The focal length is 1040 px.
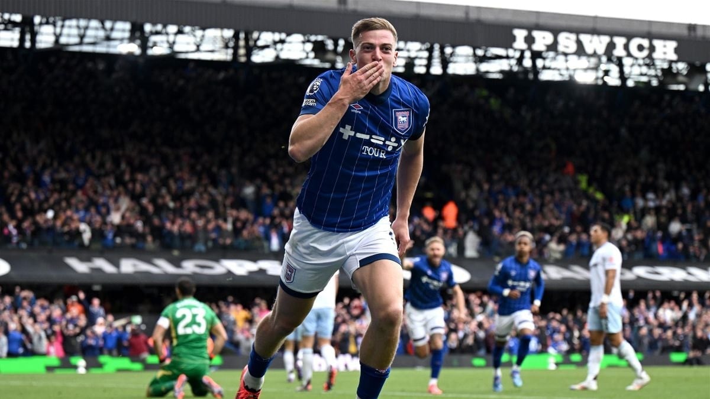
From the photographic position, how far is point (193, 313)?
12945 millimetres

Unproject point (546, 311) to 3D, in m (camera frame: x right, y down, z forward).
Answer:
(6.82, 3.97, 36.81)

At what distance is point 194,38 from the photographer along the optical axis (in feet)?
127

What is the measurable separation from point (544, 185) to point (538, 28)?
7.86 meters

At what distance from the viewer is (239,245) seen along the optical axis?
30.8 meters

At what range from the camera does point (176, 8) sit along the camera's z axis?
3045cm

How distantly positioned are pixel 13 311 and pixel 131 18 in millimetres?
9572

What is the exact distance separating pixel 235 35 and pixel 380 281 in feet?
107

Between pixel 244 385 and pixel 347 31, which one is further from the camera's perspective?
pixel 347 31

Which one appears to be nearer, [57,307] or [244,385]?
[244,385]

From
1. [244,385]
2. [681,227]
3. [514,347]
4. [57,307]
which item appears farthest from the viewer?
[681,227]

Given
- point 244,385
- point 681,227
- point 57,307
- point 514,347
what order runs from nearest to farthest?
point 244,385, point 57,307, point 514,347, point 681,227

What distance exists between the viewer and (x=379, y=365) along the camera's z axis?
6.64 metres

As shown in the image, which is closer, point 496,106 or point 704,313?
point 704,313

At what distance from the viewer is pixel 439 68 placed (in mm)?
42094

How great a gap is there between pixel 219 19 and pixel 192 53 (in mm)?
8480

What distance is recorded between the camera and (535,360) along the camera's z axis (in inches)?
1133

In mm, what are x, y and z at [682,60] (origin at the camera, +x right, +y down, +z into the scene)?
(11264, -4782, 35625)

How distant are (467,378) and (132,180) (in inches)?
601

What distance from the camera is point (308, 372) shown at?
1492 cm

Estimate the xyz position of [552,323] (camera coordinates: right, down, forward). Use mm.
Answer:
(5923, 3701, 31000)

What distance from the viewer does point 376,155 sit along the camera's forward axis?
6.68 metres

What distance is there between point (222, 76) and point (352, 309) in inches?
564
